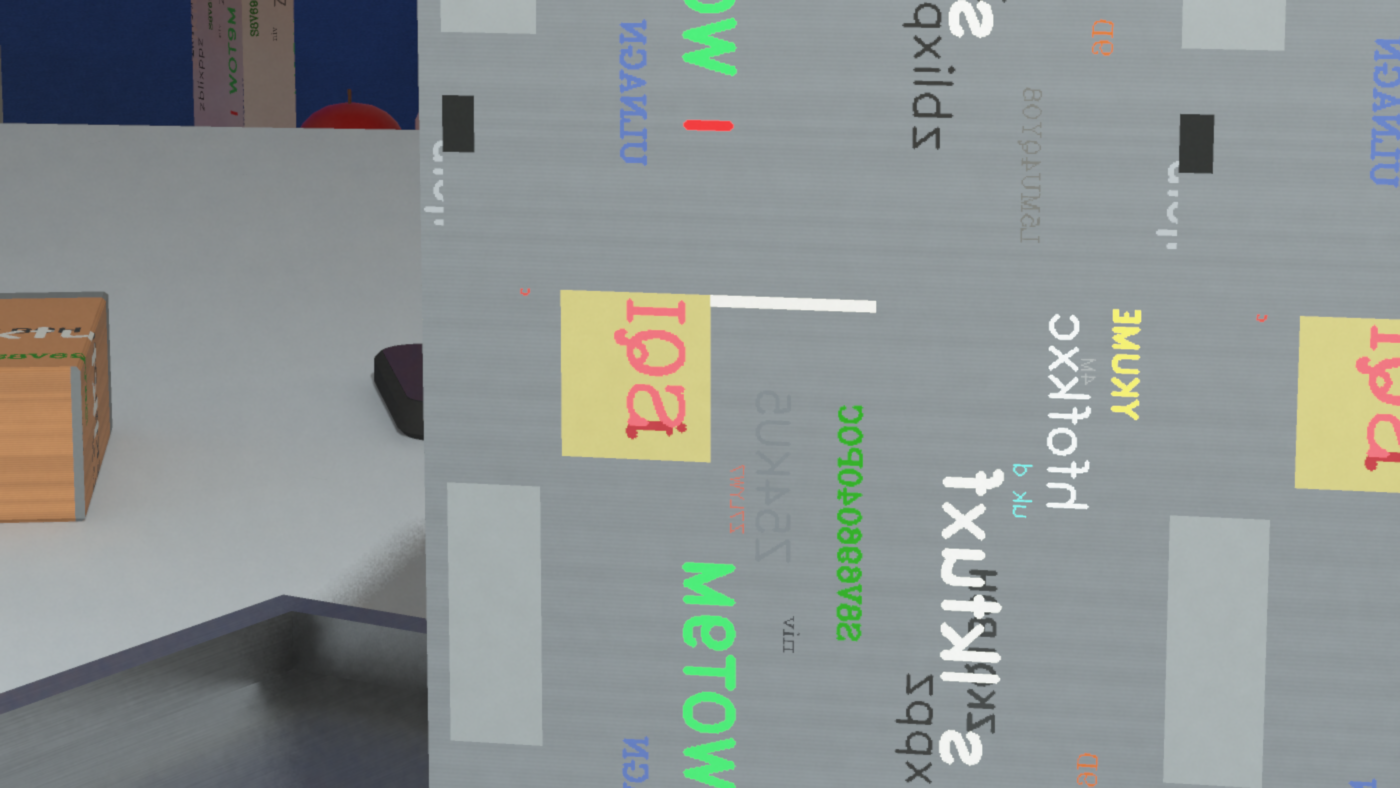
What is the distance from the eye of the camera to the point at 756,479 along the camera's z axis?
0.36m

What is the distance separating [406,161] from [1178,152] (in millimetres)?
856

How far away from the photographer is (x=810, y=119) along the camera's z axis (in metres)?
0.35

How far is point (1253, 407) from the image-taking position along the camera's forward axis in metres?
0.35

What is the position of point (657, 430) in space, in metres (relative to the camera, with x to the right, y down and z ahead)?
(-0.004, 0.003, 0.364)

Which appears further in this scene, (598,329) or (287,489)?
(287,489)

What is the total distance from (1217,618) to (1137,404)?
0.070 feet

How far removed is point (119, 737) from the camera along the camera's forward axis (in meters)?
0.58

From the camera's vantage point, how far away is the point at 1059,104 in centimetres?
35.0

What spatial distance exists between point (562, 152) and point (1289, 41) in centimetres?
6.8

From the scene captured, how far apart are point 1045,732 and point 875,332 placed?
4.1 centimetres

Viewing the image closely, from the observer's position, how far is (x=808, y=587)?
1.195 feet

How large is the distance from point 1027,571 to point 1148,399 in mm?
20

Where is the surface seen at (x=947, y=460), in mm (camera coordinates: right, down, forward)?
(23, 6, 359)

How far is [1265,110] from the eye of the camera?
0.35m

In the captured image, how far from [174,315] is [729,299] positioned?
23.29 inches

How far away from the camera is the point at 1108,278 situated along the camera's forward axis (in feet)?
1.16

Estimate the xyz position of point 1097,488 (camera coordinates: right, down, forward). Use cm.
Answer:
(3.7, 0.9, 35.7)

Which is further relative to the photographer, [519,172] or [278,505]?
[278,505]

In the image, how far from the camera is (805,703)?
36.6 centimetres

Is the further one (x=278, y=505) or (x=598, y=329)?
(x=278, y=505)
